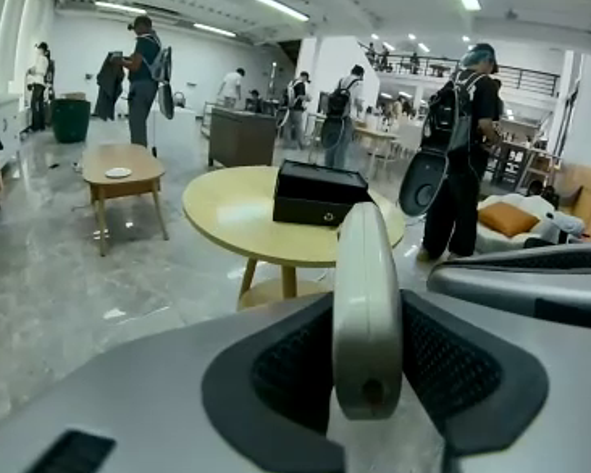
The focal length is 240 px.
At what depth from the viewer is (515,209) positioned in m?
1.773

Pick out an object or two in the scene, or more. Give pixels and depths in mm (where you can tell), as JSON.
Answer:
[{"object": "box", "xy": [322, 192], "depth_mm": 689}, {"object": "remote control", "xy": [365, 307]}]

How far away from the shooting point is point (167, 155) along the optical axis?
3474 millimetres

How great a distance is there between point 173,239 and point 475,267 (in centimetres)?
202.8

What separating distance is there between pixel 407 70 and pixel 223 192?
5.707 metres

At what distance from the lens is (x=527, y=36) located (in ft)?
5.783

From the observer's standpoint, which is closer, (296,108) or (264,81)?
(296,108)

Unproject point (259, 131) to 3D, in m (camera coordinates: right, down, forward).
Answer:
(-0.461, -1.174, 2.704)

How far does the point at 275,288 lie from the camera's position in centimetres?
109.0

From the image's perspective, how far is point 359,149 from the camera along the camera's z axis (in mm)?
3957

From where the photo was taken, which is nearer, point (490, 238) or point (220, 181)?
point (220, 181)

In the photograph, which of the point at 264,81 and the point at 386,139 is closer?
the point at 386,139

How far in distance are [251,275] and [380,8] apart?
4.695 metres

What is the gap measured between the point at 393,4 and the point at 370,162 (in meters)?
2.774

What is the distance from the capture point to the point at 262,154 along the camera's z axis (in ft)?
9.437

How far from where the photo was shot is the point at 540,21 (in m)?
1.453

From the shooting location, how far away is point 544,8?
115.8 centimetres

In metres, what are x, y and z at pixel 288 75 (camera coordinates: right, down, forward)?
(-0.370, -3.822, 5.185)
